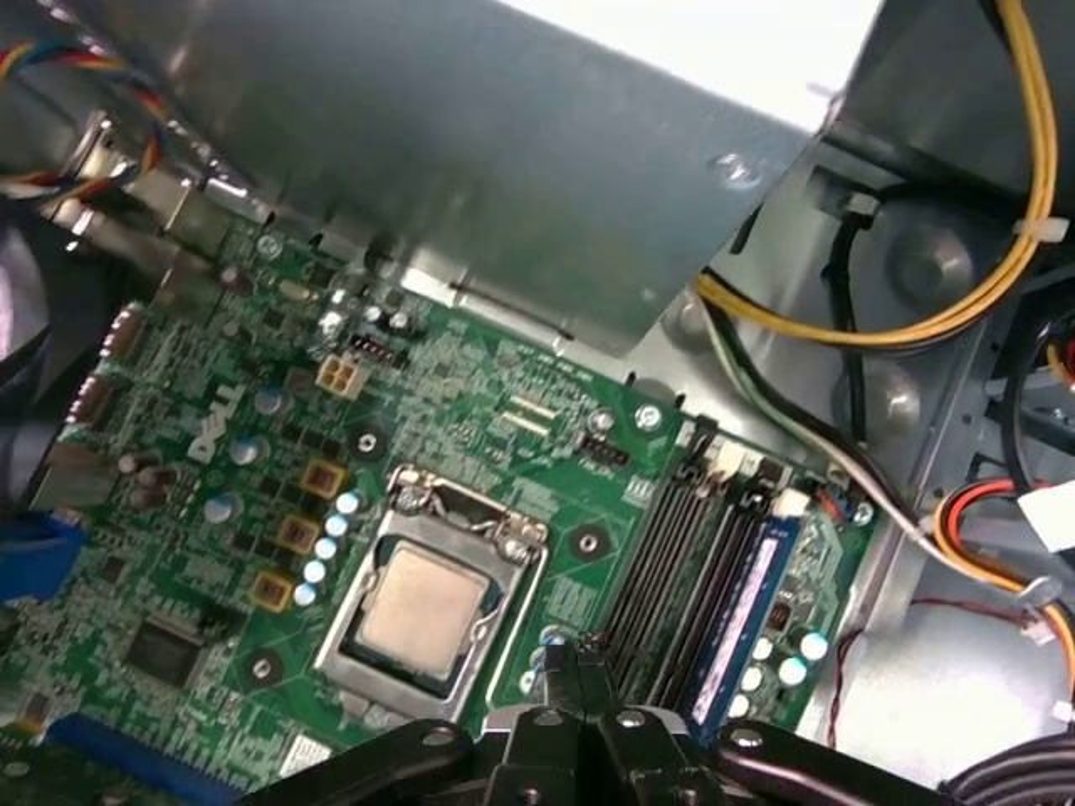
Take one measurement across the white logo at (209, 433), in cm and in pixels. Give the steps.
Physical size ≈ 2.5 cm
Edges: (197, 459), (232, 387)
Apparent size = √((232 − 197)² + (459 − 387)²) = 80 px
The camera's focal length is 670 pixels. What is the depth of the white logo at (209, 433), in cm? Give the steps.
Distance = focal length × physical size ÷ apparent size = 670 × 2.5 ÷ 80 = 20.9 cm
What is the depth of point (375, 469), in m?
0.208
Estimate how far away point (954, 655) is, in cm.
21.6
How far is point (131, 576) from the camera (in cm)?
20.4
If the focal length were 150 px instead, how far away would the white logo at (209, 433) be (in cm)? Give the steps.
Distance = focal length × physical size ÷ apparent size = 150 × 2.5 ÷ 80 = 4.7 cm
